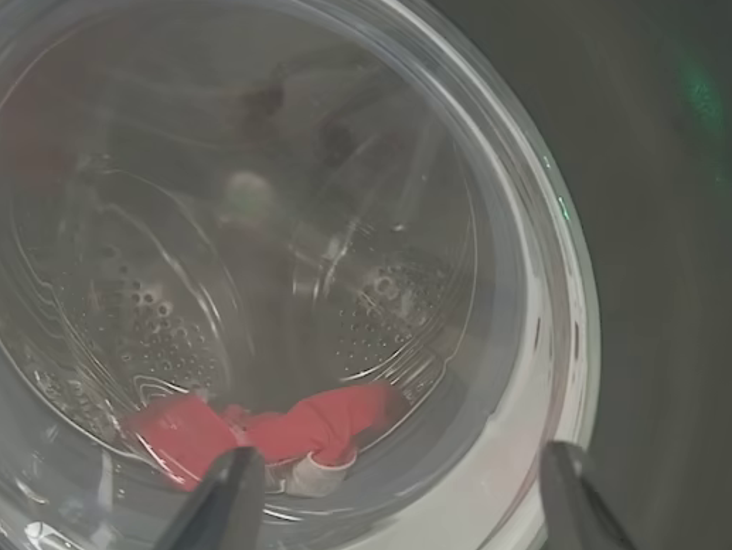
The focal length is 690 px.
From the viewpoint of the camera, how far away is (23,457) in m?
0.370

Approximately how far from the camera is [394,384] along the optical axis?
1.377 feet

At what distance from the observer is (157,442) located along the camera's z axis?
42.9 centimetres

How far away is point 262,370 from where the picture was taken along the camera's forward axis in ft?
1.406

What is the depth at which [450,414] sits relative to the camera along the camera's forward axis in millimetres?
391

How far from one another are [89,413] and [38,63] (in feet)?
0.645

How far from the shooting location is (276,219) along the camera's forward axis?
398 mm

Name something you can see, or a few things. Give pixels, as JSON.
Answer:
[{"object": "steel drum", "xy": [133, 309]}]

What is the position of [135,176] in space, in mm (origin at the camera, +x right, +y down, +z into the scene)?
(-121, -50, 386)

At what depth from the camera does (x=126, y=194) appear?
39.1cm

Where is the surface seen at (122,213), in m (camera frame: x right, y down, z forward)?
(-0.132, -0.032, 0.394)

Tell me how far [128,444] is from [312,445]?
11.4 cm

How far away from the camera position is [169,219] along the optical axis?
398mm

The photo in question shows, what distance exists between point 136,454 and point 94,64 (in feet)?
0.730
